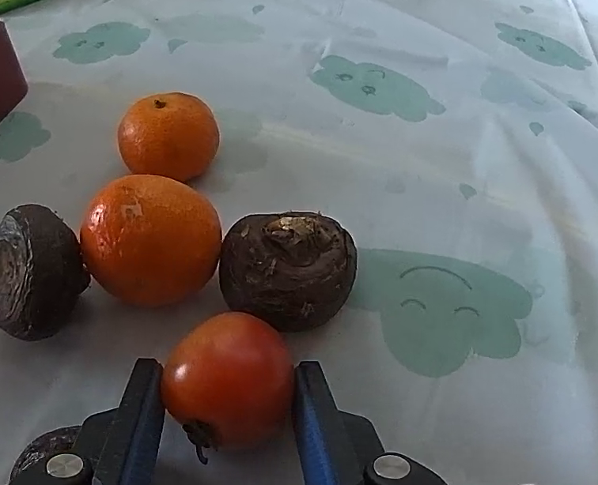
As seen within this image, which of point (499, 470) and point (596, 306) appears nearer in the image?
point (499, 470)

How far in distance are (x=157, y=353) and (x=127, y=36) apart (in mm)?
210

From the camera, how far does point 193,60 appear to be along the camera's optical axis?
24.0 centimetres

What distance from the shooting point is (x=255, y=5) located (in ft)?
0.93

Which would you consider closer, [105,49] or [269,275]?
[269,275]

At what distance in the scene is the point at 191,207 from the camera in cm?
13.0

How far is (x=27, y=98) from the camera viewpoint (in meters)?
0.23

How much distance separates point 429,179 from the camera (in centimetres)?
18.5

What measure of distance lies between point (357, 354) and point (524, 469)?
0.199 feet

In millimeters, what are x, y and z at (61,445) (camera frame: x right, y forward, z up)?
(-58, 103, -51)

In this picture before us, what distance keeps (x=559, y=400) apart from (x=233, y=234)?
0.366 feet

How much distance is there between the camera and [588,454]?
0.12 meters

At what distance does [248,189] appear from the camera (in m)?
0.18

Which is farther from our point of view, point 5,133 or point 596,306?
point 5,133

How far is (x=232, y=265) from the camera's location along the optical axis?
0.13 metres

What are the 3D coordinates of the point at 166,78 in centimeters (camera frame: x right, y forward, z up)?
(-6.5, 22.9, 8.3)

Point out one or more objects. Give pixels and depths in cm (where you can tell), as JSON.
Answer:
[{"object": "big tangerine", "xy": [150, 240], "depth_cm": 12.3}, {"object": "dark water chestnuts", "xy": [289, 270]}, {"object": "red-orange tomato", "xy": [228, 378], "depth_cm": 10.1}]

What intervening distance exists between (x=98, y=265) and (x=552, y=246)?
0.509 feet
